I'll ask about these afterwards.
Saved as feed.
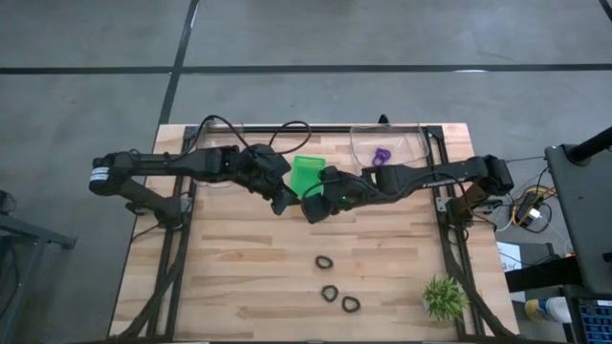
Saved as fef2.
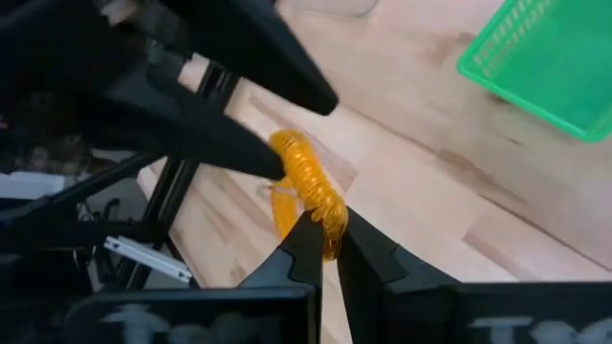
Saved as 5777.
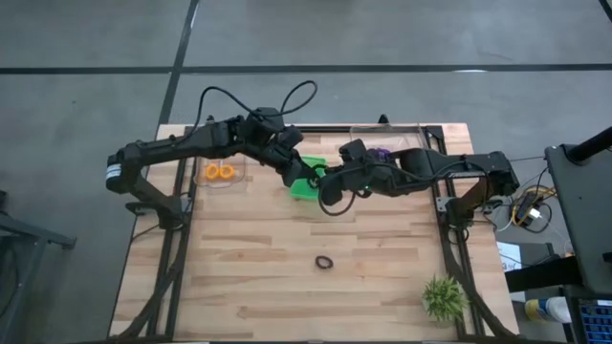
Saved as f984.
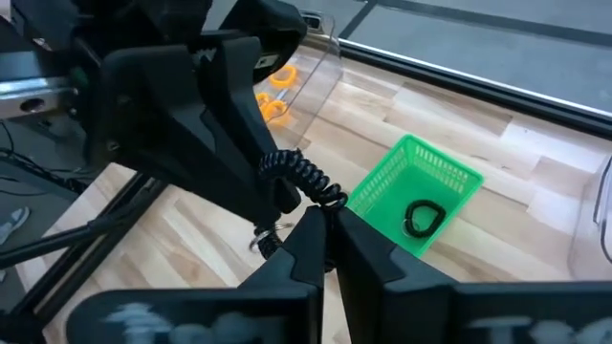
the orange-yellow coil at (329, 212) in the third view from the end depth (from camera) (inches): 4
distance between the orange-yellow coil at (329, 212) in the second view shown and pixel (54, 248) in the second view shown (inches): 21
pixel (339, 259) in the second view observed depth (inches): 4
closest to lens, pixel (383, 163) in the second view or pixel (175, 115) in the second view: pixel (175, 115) in the second view
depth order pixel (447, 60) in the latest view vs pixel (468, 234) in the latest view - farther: pixel (447, 60) in the latest view
